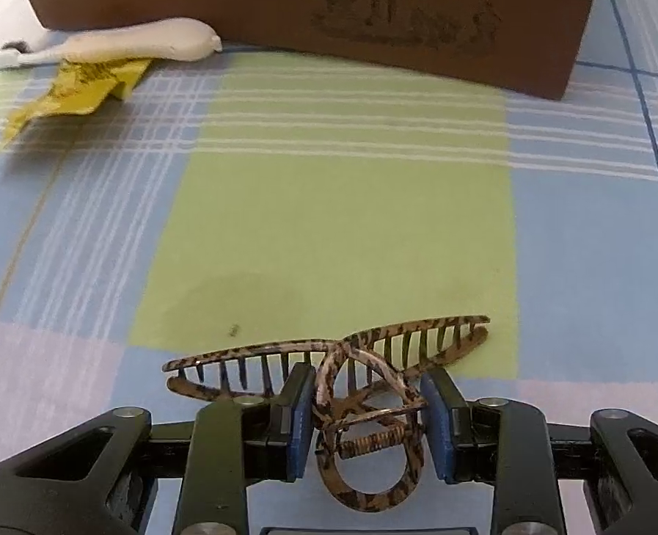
the spot at (309, 25) camera distance	25.6 centimetres
spatial distance the spot at (309, 25) to the spot at (31, 254)	17.5 centimetres
closer: the spot at (224, 514) or the spot at (426, 126)	the spot at (224, 514)
the spot at (295, 48) camera distance	27.3 centimetres
the spot at (224, 514) distance from the spot at (298, 114)	21.8 centimetres
